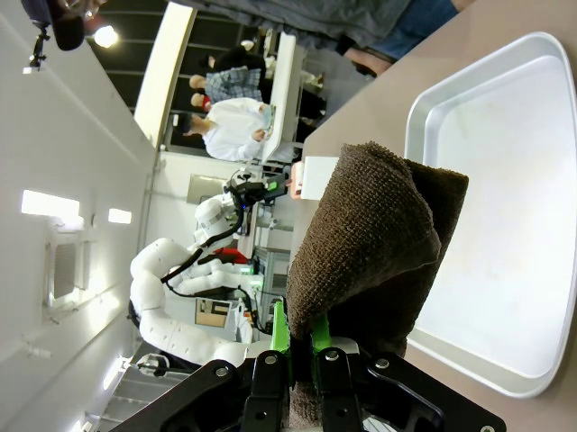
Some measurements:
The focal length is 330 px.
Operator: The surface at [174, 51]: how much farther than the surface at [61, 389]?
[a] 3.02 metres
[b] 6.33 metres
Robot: a
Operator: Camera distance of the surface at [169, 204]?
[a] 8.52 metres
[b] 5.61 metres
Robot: b
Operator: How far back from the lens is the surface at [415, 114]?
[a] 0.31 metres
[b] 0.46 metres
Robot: b
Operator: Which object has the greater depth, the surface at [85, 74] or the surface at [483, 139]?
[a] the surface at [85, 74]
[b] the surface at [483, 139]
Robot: a
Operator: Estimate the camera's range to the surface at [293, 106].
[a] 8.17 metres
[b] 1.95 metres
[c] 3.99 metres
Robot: b
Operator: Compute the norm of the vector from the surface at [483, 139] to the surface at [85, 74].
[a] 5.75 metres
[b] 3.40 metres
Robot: b
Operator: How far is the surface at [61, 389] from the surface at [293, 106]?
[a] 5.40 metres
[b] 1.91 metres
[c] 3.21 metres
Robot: c
